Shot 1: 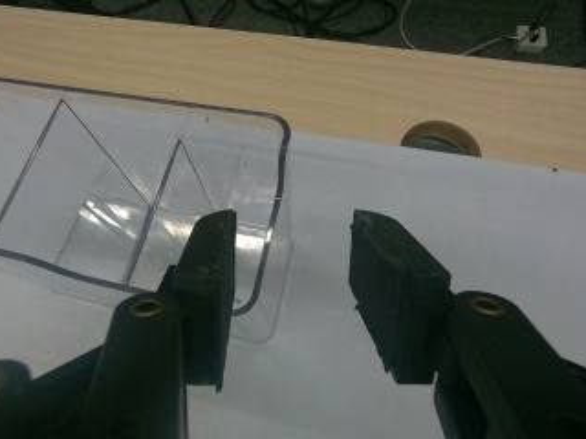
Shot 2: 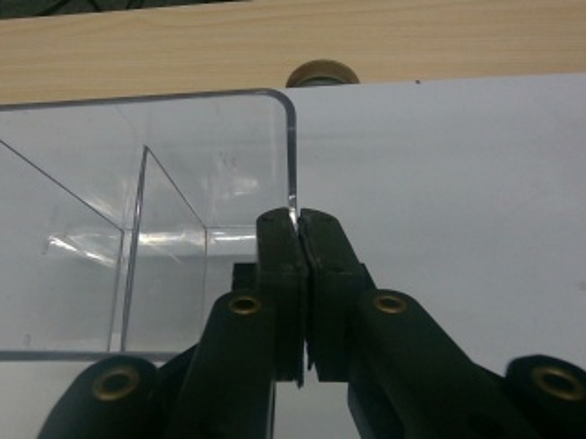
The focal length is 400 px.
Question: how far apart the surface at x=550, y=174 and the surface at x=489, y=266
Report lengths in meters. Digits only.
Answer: 0.062

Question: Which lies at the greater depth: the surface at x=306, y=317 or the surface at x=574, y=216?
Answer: surface at x=574, y=216

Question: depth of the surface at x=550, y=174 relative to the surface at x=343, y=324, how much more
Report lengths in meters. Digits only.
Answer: 0.141

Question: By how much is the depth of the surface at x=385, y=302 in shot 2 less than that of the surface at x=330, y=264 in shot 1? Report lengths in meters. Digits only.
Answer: 0.137

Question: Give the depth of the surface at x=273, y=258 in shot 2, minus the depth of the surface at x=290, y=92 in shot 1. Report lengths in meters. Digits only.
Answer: -0.198

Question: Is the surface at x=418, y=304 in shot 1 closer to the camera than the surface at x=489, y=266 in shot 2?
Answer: Yes.

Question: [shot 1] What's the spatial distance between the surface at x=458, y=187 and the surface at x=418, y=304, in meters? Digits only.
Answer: 0.170

